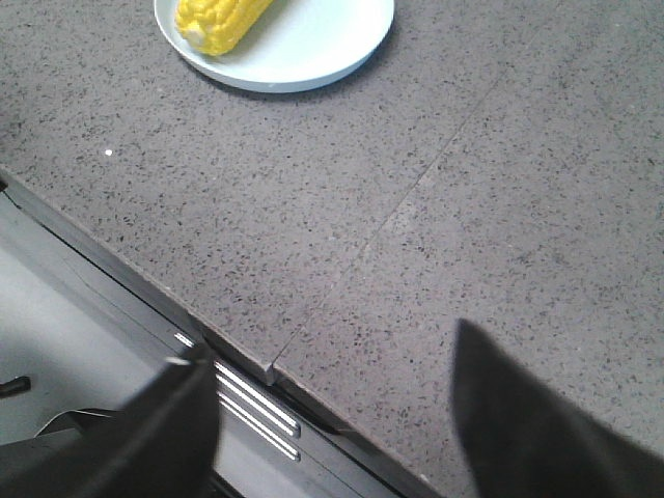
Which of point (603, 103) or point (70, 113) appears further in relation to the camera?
point (603, 103)

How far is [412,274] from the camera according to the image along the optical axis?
311 millimetres

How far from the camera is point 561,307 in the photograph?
0.305 m

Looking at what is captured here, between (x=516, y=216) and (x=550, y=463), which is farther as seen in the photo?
(x=516, y=216)

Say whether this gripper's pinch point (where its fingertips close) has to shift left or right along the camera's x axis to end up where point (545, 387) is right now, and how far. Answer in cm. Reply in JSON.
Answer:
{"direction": "right", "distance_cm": 3.5}

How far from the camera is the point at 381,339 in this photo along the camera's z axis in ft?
0.953

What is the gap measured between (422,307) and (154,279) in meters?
0.159

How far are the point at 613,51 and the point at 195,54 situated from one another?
0.332m

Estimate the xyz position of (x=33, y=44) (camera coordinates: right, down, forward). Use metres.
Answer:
(-0.222, -0.145, 0.388)

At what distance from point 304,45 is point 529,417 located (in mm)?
369

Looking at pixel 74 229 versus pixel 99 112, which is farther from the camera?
pixel 99 112

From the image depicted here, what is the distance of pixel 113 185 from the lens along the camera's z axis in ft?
1.088

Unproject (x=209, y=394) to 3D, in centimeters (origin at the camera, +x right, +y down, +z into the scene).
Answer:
(-2.4, 3.2, 10.5)

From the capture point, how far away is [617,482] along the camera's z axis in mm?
61

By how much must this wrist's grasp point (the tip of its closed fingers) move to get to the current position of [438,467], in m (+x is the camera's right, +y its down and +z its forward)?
(0.052, 0.084, 0.144)

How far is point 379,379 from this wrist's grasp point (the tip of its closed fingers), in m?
0.171

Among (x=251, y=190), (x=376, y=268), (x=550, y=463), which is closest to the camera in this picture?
(x=550, y=463)

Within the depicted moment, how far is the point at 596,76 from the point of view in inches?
15.83

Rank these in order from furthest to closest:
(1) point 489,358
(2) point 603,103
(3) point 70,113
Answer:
1. (2) point 603,103
2. (3) point 70,113
3. (1) point 489,358

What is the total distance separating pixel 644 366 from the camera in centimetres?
29.1

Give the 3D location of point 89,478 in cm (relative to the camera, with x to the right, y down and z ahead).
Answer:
(-3.1, 3.1, 6.6)

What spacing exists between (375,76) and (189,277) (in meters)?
0.207

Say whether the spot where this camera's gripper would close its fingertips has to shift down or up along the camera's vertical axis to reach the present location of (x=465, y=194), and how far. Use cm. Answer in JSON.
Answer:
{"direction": "up", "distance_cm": 6.0}

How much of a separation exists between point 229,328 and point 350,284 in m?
0.074

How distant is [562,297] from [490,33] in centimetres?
23.1

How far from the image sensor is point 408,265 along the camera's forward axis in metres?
0.314

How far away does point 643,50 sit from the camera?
0.420 metres
